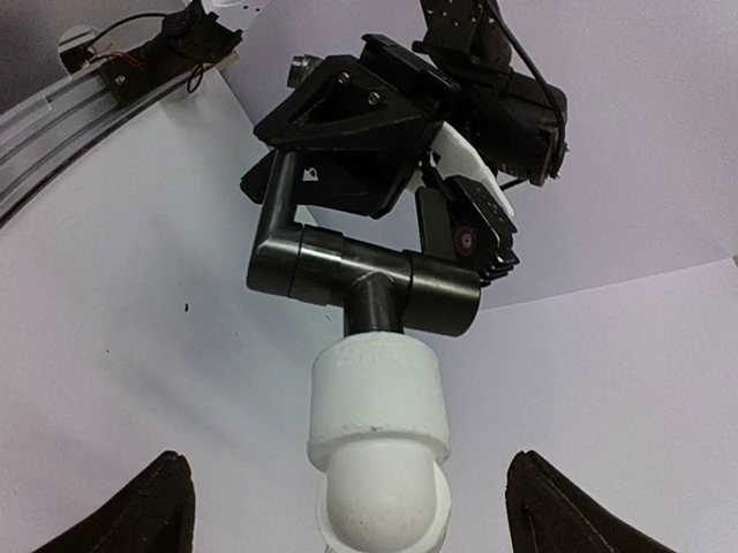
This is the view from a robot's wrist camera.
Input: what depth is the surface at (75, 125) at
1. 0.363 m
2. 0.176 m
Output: 1
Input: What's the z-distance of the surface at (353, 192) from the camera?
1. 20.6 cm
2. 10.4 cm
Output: 1
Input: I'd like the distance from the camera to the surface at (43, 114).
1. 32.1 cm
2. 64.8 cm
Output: 1
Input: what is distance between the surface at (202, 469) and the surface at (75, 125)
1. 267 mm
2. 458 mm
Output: 2
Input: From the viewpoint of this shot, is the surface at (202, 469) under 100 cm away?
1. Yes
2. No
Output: 1
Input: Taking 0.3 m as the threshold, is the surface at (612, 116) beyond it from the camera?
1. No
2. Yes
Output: 2
